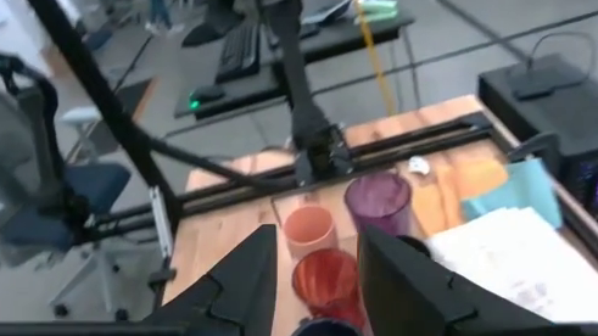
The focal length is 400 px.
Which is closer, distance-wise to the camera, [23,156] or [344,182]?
[344,182]

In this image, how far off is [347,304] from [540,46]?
125.06 inches

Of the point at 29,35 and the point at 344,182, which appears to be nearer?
the point at 344,182

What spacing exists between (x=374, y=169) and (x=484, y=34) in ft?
9.724

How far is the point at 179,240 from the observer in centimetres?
87.4

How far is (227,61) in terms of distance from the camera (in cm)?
142.0

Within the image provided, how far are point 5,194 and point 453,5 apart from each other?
3.993 metres

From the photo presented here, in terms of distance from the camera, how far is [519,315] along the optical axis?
0.202ft

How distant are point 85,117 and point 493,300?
78.53 inches

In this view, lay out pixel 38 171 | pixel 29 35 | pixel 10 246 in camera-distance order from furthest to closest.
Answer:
1. pixel 29 35
2. pixel 10 246
3. pixel 38 171

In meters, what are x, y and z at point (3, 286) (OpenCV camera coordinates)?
(-1.720, 0.690, 2.192)

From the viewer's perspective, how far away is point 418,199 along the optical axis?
2.556 ft

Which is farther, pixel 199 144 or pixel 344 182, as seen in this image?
pixel 199 144

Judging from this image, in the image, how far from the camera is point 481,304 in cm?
6.4

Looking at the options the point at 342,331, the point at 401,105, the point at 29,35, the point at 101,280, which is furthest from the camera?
the point at 29,35

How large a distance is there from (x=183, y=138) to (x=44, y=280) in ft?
4.611

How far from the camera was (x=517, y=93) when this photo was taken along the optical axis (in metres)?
1.290

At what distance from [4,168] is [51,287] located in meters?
0.783

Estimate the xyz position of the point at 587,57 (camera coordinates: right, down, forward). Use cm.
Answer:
(194.3, -74.2, 270.7)

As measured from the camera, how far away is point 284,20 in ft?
2.707

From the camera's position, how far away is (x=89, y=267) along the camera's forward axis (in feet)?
6.599

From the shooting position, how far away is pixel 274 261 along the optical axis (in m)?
0.088

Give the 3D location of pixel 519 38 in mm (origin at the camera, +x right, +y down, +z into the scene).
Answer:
(1694, -998, 3079)
